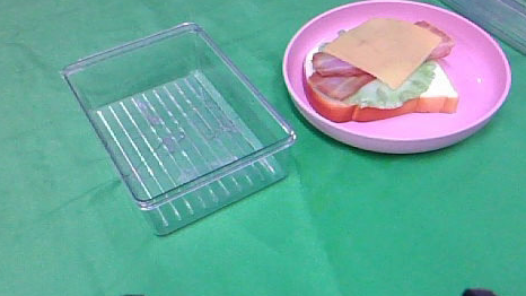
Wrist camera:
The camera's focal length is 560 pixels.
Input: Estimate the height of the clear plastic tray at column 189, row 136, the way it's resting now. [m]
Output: I'd say 0.049 metres.
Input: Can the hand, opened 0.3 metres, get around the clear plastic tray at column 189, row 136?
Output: yes
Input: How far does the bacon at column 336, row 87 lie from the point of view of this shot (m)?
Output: 0.504 metres.
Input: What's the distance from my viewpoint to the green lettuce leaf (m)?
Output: I'd estimate 0.503 metres.
